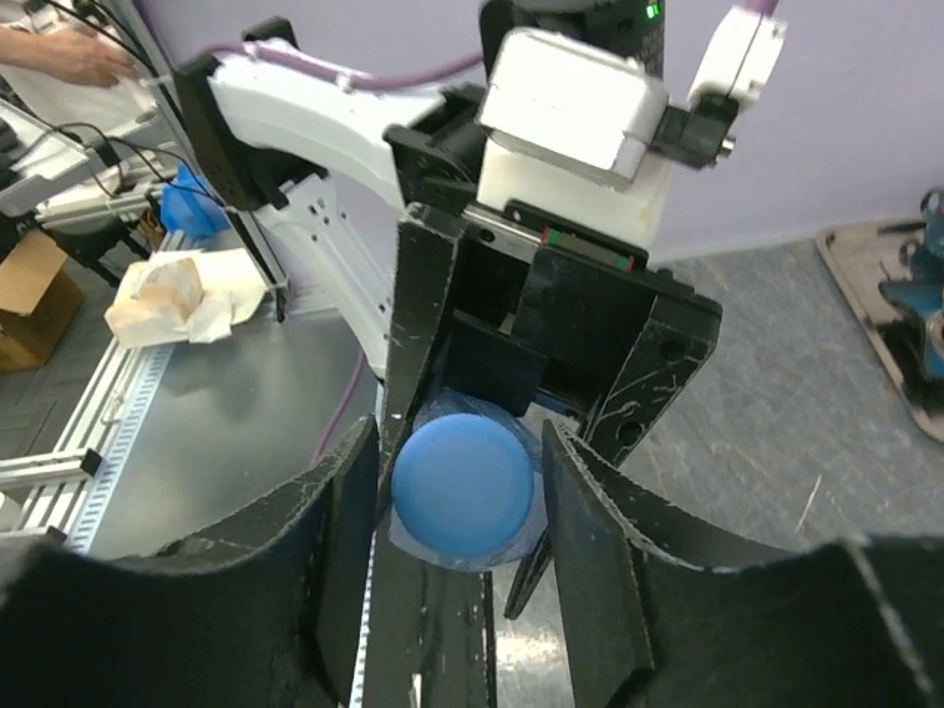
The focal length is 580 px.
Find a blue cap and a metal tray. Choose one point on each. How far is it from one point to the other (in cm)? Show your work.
Blue cap: pixel (463, 480), depth ≈ 12.9 cm
Metal tray: pixel (860, 254), depth ≈ 74.8 cm
Difference across the image ≈ 53.9 cm
Depth difference = 74.8 − 12.9 = 61.9 cm
Straight-line distance = √(difference across the image² + depth difference²) = √(53.9² + 61.9²) = 82.1 cm
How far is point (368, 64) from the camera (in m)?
0.664
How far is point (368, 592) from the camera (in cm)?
56.8
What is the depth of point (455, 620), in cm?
54.0
